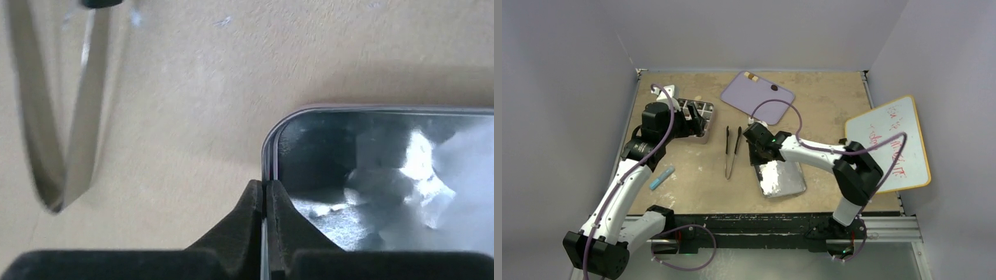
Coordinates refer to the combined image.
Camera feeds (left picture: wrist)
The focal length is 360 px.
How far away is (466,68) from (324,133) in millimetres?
57

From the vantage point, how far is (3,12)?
0.16 metres

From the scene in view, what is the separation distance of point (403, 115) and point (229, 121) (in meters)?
0.07

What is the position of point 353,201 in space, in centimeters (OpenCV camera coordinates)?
(4.8, 2.8, 15.7)

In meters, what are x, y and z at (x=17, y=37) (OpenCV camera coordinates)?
(-0.101, -0.045, 0.165)

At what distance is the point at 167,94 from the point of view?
160 millimetres

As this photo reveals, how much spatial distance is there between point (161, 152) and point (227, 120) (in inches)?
1.56

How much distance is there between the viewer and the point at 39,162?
181 mm

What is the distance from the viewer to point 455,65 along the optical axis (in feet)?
0.41

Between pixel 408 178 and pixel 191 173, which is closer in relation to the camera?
pixel 408 178

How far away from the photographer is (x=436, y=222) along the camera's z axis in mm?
153

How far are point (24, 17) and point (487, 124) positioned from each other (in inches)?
7.68

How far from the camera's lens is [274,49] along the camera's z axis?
0.459 feet

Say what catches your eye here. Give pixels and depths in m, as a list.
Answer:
- shiny tin lid (448, 195): 0.146 m

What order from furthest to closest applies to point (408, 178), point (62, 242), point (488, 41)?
point (62, 242) > point (408, 178) > point (488, 41)

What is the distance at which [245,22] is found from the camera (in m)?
0.14

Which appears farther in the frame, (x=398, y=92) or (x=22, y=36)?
(x=22, y=36)

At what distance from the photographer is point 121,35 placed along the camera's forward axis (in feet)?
0.50
